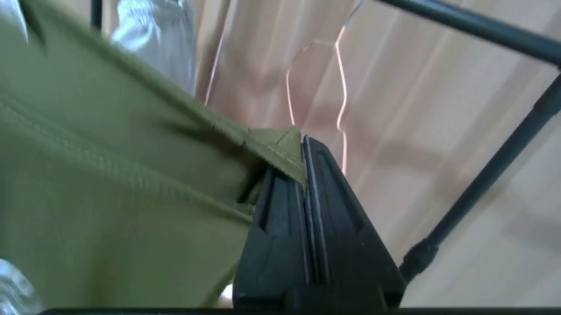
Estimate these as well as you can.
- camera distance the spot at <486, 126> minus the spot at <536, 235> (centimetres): -8.5
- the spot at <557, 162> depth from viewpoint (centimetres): 54.6
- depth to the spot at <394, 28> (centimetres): 51.1
